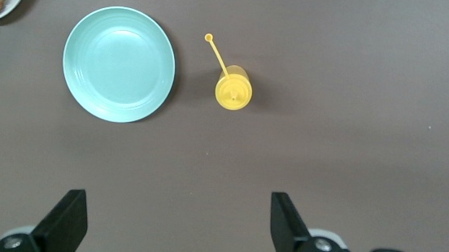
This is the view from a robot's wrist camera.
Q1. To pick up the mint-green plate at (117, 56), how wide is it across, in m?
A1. I'd estimate 0.198 meters.

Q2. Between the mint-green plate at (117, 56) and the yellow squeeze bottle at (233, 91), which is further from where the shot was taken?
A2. Looks like the mint-green plate.

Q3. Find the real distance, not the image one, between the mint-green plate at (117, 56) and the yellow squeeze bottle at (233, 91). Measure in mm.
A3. Straight line: 256 millimeters.

